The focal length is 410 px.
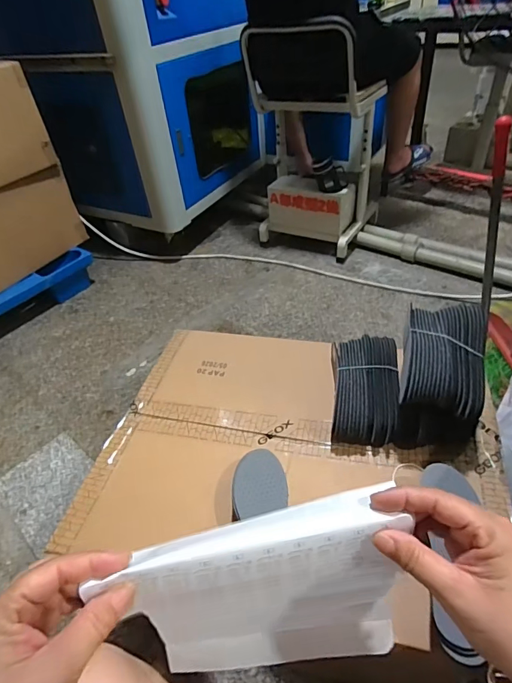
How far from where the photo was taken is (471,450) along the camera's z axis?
23.85 inches

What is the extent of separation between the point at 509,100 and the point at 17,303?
8.856 feet

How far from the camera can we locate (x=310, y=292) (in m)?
1.58

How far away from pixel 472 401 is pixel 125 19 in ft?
4.95

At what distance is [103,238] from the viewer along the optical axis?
1849mm

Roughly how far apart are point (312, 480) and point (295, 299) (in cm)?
102.6

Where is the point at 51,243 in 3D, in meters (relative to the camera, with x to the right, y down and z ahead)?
(-0.814, -0.390, 1.625)

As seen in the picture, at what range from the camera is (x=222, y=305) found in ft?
5.13

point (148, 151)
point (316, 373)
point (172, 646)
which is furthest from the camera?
point (148, 151)

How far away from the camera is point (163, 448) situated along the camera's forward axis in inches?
26.25

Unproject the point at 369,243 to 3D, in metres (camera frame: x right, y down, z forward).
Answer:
(0.496, -0.426, 1.776)

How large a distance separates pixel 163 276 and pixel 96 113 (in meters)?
0.64

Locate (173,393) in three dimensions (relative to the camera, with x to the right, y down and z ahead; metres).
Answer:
(-0.151, 0.096, 0.748)

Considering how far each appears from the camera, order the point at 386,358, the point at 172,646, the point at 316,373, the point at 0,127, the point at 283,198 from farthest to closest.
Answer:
the point at 283,198, the point at 0,127, the point at 316,373, the point at 386,358, the point at 172,646

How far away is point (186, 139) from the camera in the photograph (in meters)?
1.64

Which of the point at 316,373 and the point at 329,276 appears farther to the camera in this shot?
the point at 329,276

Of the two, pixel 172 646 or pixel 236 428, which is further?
pixel 236 428

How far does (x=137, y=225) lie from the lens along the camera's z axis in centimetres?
178.1

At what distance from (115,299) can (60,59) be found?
83.2 cm

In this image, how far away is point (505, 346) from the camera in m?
1.04

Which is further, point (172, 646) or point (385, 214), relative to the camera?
point (385, 214)

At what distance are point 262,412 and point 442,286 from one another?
45.81 inches

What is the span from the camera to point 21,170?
143.8cm
